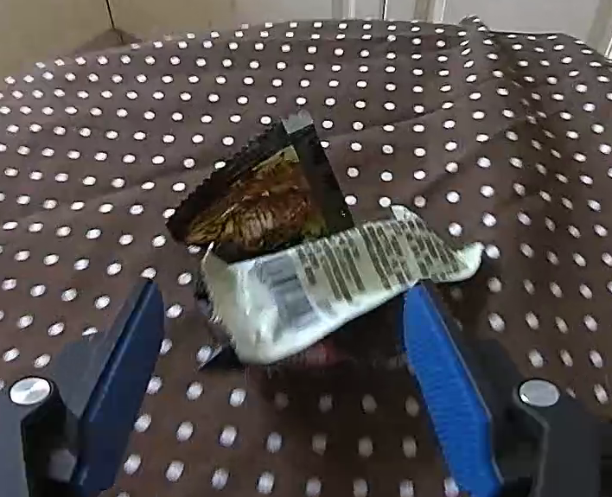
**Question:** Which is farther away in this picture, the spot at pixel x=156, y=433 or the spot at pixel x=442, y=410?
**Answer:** I'd go with the spot at pixel x=156, y=433.

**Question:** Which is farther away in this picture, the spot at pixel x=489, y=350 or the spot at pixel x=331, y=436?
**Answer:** I'd go with the spot at pixel x=331, y=436.

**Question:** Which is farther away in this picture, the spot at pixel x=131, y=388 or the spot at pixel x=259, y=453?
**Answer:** I'd go with the spot at pixel x=259, y=453.

